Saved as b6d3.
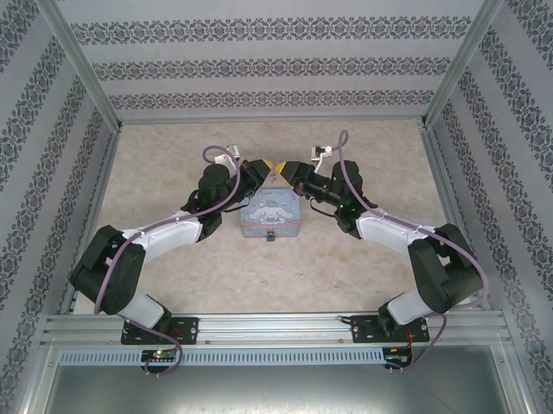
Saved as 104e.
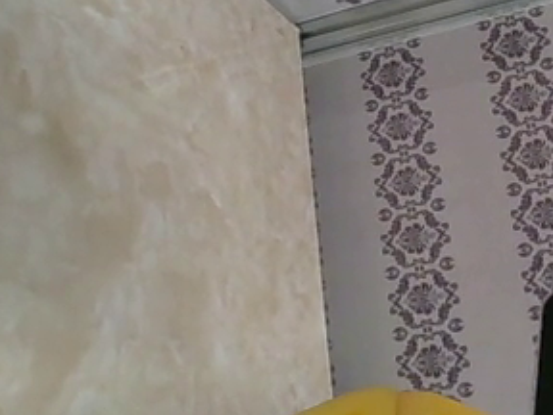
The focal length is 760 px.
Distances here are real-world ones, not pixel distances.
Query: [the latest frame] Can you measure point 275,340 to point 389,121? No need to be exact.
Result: ~297 mm
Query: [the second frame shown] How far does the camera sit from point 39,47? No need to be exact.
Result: ~405 mm
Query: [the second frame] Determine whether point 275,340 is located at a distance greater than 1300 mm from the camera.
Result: no
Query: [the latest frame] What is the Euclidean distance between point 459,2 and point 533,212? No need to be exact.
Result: ~233 mm
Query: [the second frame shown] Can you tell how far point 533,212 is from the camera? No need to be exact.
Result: ~699 mm
